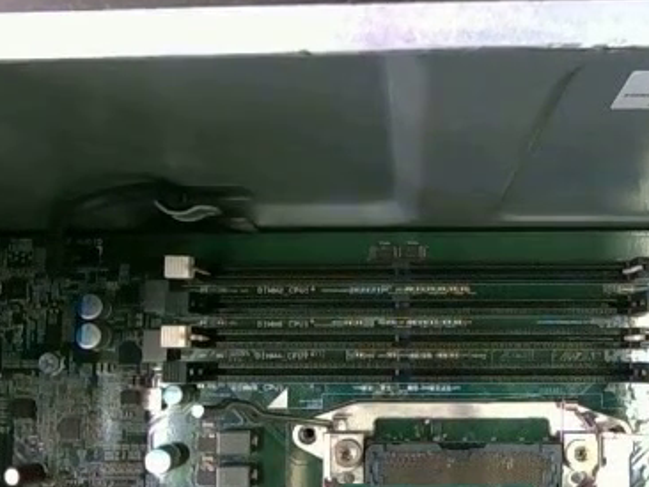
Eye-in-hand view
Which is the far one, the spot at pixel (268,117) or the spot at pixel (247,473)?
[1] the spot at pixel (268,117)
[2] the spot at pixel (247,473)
[2] the spot at pixel (247,473)
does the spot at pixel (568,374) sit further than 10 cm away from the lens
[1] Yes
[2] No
[1] Yes
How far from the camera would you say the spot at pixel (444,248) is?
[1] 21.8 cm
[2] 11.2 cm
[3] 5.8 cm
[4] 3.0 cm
[1] 21.8 cm
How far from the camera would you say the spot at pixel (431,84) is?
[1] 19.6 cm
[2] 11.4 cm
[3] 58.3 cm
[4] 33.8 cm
[2] 11.4 cm
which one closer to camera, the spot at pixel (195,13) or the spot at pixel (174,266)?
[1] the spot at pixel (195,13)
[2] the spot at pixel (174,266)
[1] the spot at pixel (195,13)
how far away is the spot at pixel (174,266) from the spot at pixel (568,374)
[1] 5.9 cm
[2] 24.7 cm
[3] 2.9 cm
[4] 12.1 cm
[4] 12.1 cm
